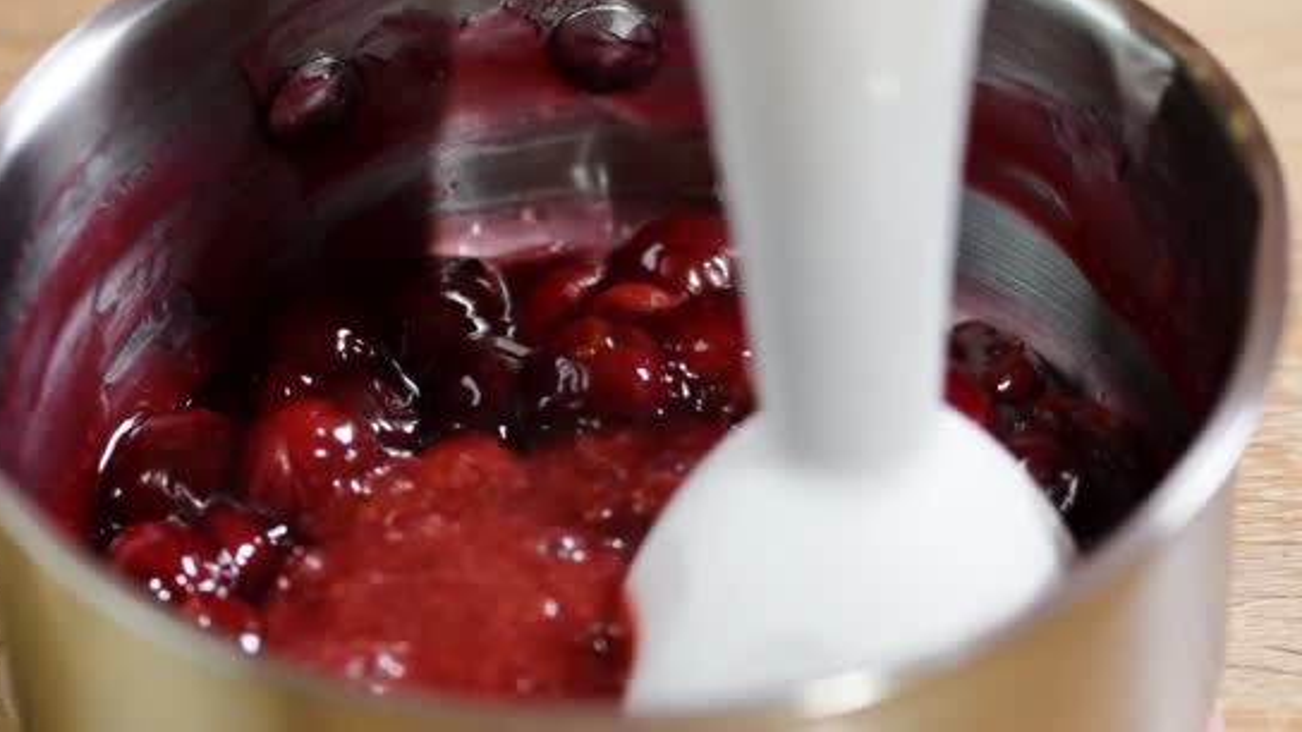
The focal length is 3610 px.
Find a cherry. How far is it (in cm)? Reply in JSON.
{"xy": [1083, 462], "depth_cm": 50.2}
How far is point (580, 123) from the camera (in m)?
0.551
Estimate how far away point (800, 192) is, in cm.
40.9
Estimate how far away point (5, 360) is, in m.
0.471
